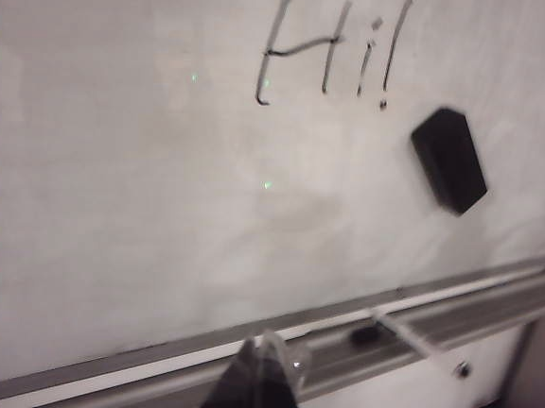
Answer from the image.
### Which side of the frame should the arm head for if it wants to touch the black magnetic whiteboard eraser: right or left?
right

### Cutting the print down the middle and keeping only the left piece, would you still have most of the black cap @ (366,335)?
no

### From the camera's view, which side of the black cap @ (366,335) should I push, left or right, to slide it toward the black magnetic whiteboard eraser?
left

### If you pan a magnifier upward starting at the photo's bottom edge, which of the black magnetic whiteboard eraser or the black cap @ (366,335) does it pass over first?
the black cap

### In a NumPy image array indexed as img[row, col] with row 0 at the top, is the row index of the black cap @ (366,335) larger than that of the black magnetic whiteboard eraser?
yes

